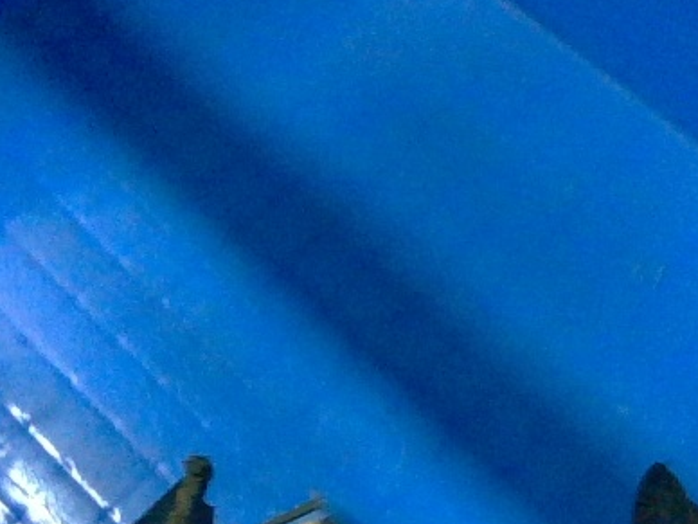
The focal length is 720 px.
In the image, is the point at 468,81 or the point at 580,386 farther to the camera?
the point at 468,81

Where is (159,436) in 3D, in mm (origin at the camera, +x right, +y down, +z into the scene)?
(-63, 58, 235)

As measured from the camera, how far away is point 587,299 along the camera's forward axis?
0.850 feet

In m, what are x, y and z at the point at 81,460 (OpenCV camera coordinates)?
(-0.088, 0.065, 0.230)

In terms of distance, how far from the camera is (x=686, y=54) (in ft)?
0.845

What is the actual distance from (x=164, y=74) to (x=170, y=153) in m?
0.035

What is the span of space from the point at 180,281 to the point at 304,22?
0.119m

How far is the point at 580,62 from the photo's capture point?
0.294 m

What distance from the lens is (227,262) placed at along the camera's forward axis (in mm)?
262

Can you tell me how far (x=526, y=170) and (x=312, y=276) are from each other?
0.300 ft

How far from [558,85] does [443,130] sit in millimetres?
50

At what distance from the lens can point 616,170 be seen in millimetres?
277

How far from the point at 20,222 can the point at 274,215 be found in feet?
0.302

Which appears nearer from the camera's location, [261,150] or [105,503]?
[105,503]

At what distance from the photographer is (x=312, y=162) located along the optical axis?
0.912 ft

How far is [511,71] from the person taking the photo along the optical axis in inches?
11.52

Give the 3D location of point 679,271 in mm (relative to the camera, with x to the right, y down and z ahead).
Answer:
(121, 4, 263)

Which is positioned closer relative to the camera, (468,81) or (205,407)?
(205,407)

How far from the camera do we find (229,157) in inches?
10.94

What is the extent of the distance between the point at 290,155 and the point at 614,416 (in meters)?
0.151

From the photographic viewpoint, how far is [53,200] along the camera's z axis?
26.9 centimetres
